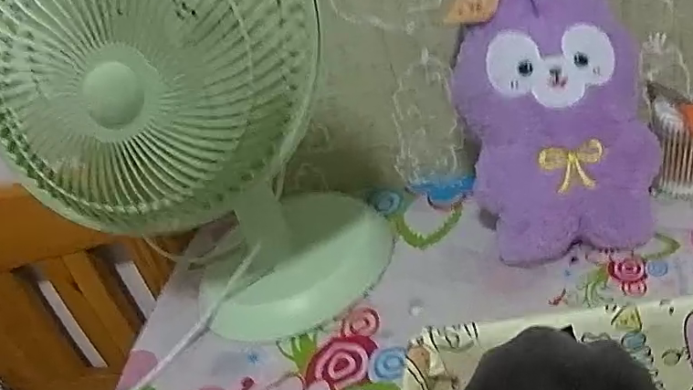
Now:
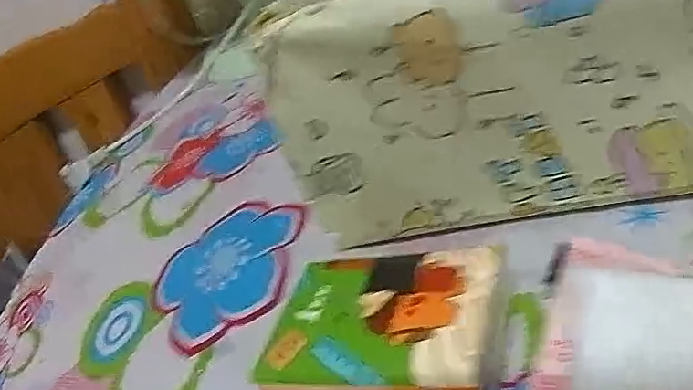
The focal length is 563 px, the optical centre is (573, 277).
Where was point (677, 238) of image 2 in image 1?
out of view
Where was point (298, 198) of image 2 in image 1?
out of view
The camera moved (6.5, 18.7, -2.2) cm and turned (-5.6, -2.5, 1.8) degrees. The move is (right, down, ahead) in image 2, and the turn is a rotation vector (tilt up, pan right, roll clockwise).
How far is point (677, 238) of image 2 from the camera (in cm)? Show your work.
Match in image 1: out of view, so can't triangulate
Depth ≈ 20.4 cm
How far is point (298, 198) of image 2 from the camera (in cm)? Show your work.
Match in image 1: out of view, so can't triangulate
Depth ≈ 25.2 cm
